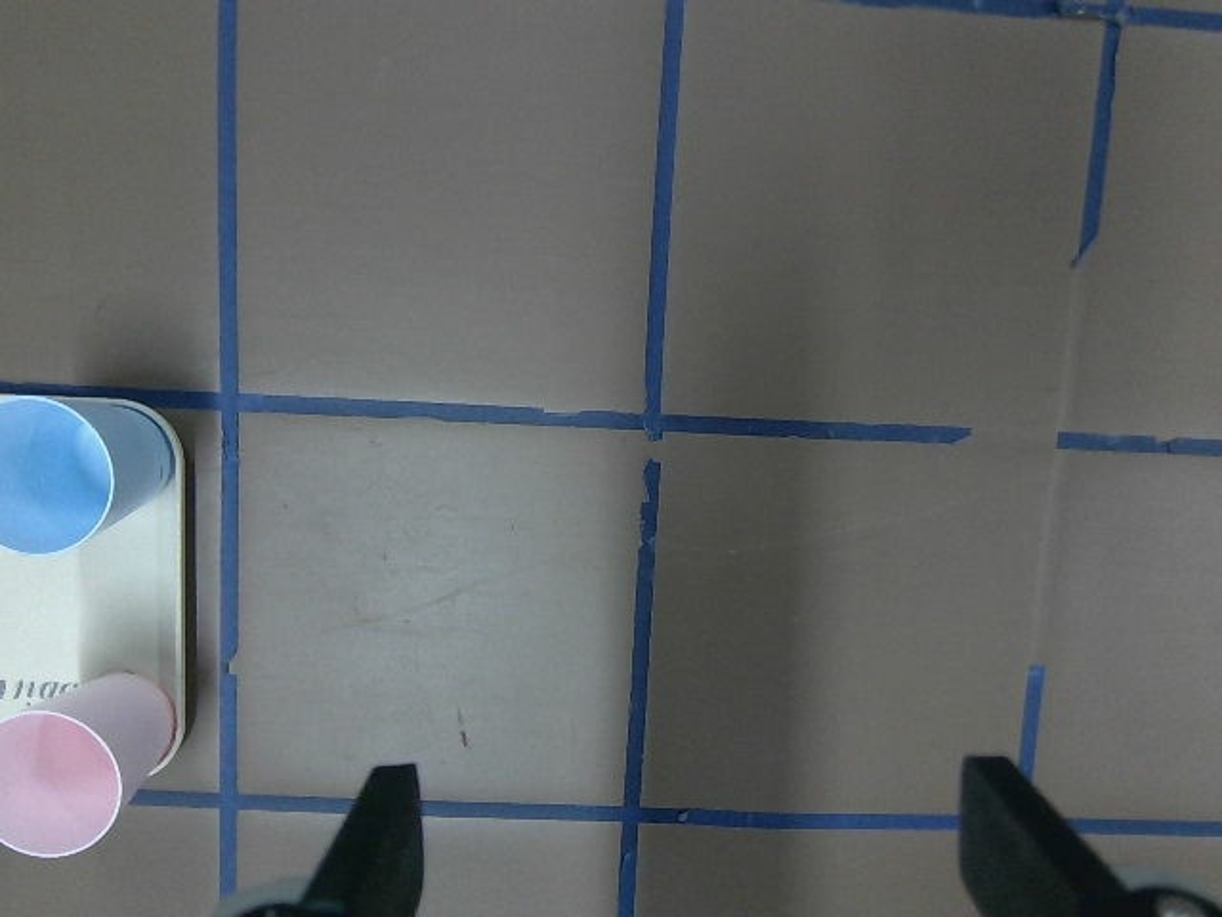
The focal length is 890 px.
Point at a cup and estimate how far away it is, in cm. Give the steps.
Position in the image: (83, 459)
Edge pixels: (86, 400), (86, 539)
Span in pixels = 539 − 400 = 139 px
Physical span ≈ 7.2 cm
Depth = focal length × physical span ÷ span in pixels = 890 × 7.2 ÷ 139 = 46.1 cm
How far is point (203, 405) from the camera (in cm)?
50.3
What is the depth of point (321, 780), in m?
0.53
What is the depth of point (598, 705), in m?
0.53
